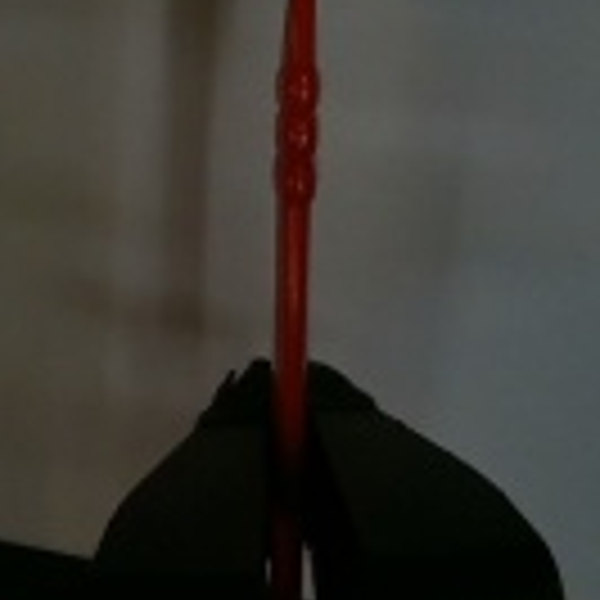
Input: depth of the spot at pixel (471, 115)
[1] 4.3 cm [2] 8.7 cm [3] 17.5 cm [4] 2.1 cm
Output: 3
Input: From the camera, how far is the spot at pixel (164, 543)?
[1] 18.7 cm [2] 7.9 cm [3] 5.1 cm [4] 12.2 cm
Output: 2
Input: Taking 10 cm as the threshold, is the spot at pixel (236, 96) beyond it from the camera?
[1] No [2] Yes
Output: 2
